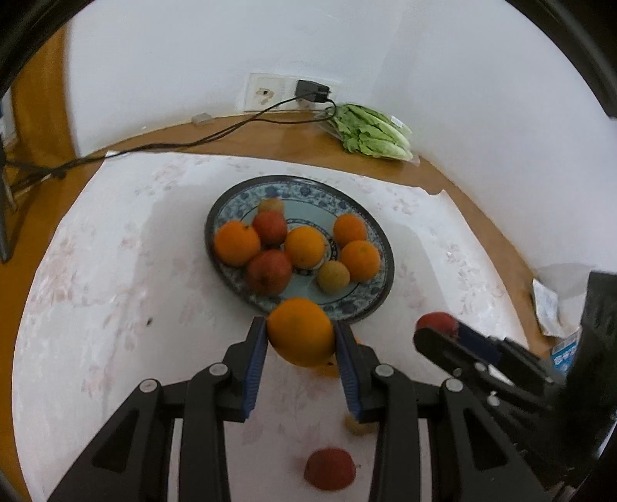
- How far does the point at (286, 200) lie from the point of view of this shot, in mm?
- Estimated at 252 millimeters.
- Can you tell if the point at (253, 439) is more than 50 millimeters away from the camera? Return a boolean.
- true
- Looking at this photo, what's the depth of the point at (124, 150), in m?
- The depth is 0.24 meters.
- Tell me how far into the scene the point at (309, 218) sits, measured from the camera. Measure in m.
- Roughly 0.25 meters.
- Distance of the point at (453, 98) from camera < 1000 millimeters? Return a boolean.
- true
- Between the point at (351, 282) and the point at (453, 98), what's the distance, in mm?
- About 604 millimeters.
